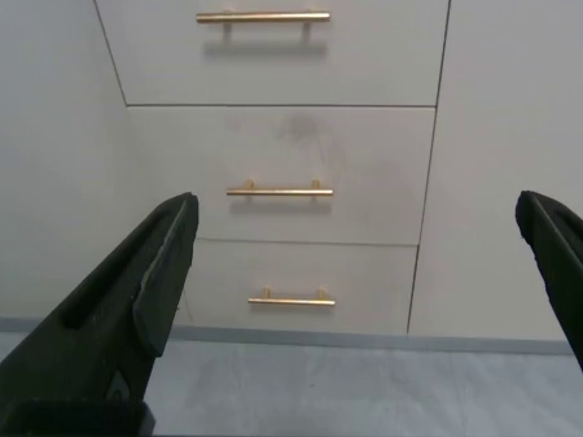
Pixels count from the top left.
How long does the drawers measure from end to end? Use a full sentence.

The longest measurement of the drawers is around 15 inches.

